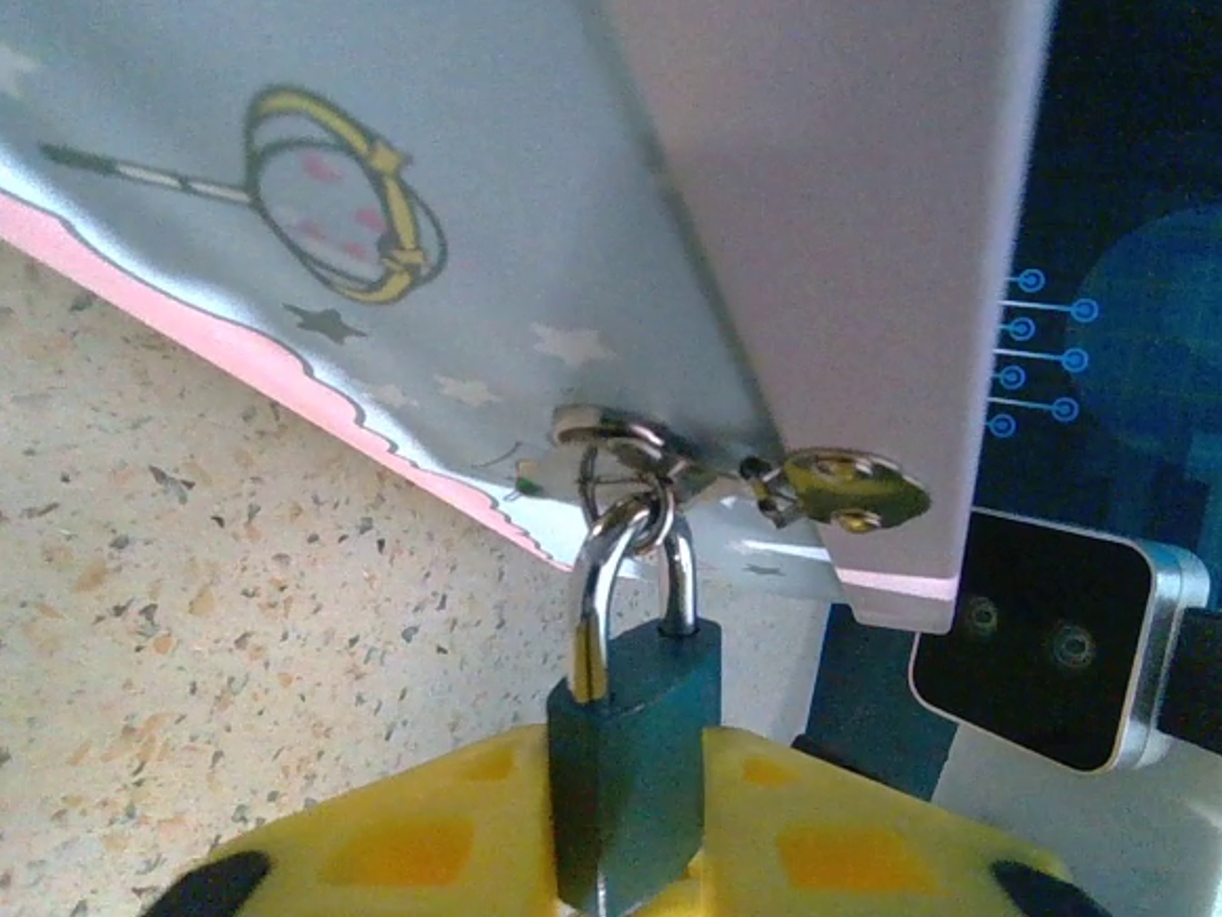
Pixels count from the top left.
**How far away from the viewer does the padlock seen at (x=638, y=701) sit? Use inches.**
It's roughly 3.3 inches from the lens.

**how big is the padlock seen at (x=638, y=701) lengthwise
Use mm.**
44 millimeters.

